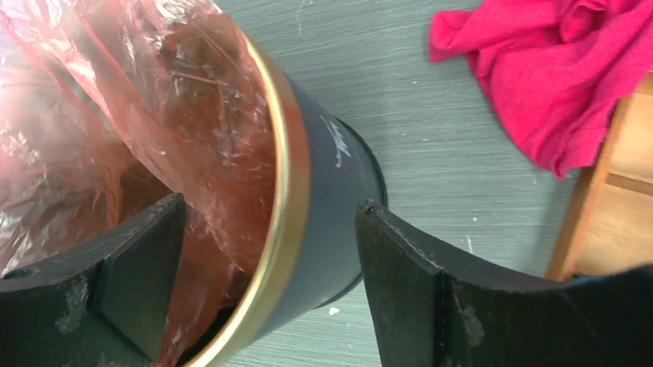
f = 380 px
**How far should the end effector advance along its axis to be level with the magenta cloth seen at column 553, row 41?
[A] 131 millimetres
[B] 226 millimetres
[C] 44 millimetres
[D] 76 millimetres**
B

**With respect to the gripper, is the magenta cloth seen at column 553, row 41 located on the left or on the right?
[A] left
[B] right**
B

